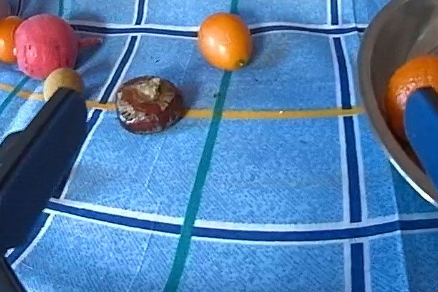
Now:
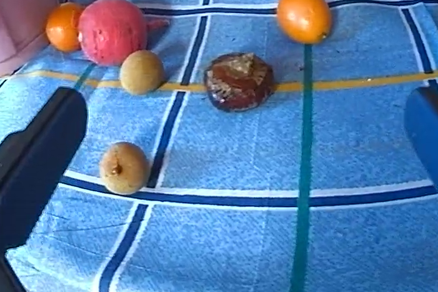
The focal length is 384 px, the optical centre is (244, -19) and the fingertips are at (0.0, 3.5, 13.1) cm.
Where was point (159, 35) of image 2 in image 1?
[91, 52]
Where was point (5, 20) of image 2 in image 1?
out of view
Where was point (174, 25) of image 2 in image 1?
[106, 44]
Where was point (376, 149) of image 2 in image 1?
[270, 186]
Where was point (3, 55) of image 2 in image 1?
out of view
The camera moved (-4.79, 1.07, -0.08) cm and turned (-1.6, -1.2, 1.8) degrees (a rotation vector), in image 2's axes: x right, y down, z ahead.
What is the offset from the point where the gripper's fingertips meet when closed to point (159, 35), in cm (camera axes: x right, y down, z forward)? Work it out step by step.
Same point in image 1: (91, 52)
Lens distortion: too large to triangulate
Depth by eye ≈ 28.7 cm
Right of the camera ≈ -6.5 cm
Down from the camera ≈ 4.1 cm
From the fingertips = (right, down, depth) − fingertips = (-6.5, 4.1, 28.7) − (0.0, 3.5, 13.1) = (-6.5, 0.6, 15.6) cm
Between the fingers? no
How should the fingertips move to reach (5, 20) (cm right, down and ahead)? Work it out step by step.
Same point in image 1: out of view, so can't triangulate
Depth by eye ≈ 25.7 cm
Right of the camera ≈ -18.7 cm
Down from the camera ≈ 3.1 cm
From the fingertips = (right, down, depth) − fingertips = (-18.7, 3.1, 25.7) − (0.0, 3.5, 13.1) = (-18.7, -0.4, 12.6) cm
Between the fingers? no
